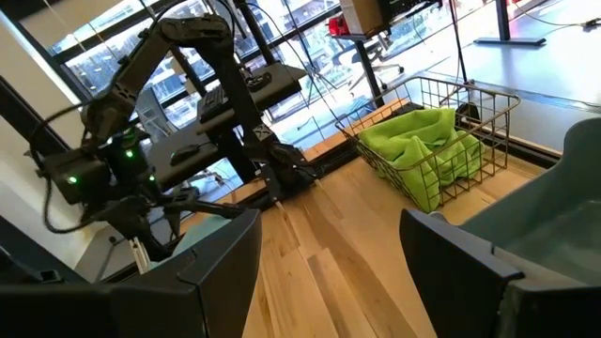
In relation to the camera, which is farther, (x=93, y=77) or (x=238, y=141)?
(x=93, y=77)

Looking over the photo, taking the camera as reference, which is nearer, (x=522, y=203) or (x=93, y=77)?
(x=522, y=203)

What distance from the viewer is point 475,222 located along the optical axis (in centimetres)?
37.6

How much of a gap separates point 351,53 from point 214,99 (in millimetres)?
2751

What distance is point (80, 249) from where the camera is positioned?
117.98 inches

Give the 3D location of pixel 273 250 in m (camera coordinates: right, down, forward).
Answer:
(-0.067, 0.163, 0.614)

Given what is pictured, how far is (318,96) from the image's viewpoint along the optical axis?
356.1 cm

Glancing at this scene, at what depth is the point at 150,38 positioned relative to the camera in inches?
20.58

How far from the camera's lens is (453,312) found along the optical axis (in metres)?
0.076

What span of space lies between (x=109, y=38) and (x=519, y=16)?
426.7 centimetres

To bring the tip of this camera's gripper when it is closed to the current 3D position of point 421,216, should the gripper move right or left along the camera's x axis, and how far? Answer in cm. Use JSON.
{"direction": "right", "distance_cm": 2.6}

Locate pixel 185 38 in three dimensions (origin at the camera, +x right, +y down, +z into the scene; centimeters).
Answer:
(-22.2, -23.8, 55.4)

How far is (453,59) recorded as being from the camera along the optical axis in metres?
3.122

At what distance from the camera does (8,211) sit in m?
2.439

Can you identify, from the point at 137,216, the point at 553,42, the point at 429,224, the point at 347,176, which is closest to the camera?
the point at 429,224

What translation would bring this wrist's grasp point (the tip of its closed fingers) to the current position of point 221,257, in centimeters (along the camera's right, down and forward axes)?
(-3.0, 0.2, -4.0)

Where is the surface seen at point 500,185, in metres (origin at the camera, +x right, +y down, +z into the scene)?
(0.315, 0.027, 0.494)

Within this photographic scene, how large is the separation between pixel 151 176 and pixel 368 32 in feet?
7.135

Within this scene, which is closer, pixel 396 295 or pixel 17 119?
pixel 396 295

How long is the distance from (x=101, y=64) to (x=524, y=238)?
3878 mm

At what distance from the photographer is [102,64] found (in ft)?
10.403

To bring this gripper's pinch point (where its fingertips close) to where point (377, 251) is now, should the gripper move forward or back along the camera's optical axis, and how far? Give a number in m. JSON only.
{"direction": "forward", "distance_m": 0.388}

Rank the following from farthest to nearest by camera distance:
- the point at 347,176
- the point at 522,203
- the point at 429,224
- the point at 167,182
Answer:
the point at 167,182 → the point at 347,176 → the point at 522,203 → the point at 429,224

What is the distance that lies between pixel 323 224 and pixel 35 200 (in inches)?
128.29

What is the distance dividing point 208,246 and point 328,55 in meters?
3.727

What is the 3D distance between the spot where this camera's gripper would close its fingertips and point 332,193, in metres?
0.577

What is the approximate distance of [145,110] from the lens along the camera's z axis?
2.989 m
